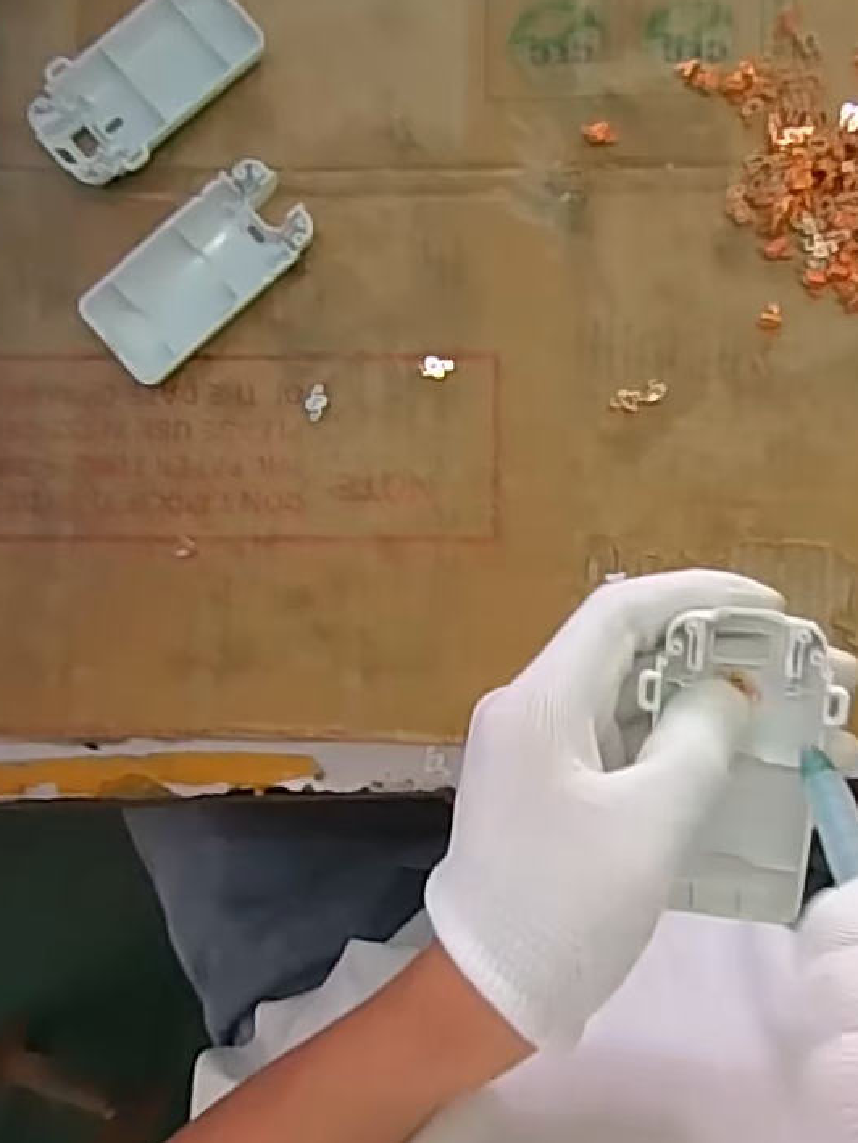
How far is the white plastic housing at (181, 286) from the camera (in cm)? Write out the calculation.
Endpoints: (122, 367), (303, 205)
True size ≈ 10.0 cm
Apparent size = √((303 − 122)² + (367 − 205)²) = 243 px
Focal length ≈ 960 px
Depth = focal length × true size / apparent size = 960 × 10.0 / 243 = 39.5 cm
